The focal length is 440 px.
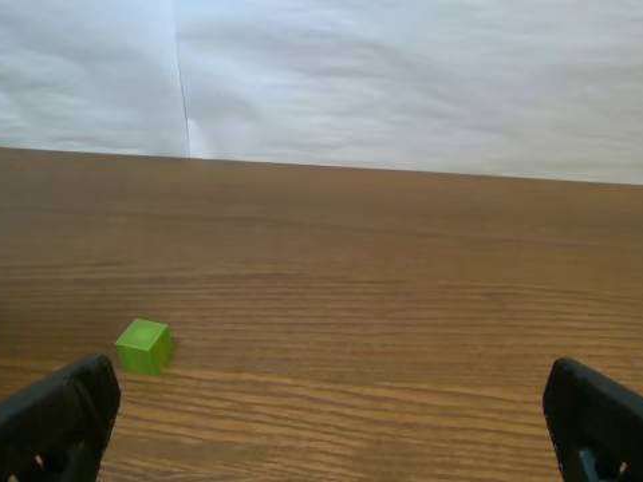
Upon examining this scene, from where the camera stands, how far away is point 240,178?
59.0 centimetres

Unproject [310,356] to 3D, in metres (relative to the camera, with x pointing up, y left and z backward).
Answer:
(-0.087, 0.008, -0.329)

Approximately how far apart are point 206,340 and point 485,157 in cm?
46.1

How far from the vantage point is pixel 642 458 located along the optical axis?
0.067m

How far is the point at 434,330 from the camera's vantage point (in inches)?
14.05

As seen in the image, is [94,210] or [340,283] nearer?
[340,283]

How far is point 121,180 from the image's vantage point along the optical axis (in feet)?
1.886

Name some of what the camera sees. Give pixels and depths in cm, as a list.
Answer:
- white wall (440, 81): 55.8 cm
- green cube (144, 344): 30.0 cm

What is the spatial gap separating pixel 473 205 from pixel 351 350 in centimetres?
29.6

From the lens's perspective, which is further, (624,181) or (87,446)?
(624,181)

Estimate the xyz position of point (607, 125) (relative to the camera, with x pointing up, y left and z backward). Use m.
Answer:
(0.154, -0.380, -0.570)

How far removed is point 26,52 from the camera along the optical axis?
0.584m

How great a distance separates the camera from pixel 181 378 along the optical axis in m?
0.309

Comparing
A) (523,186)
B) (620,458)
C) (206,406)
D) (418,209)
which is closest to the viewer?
(620,458)

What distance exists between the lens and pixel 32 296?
0.377 m

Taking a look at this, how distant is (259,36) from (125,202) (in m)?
0.262

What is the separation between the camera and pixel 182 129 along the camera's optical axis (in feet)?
2.046

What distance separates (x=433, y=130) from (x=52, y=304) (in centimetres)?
48.6
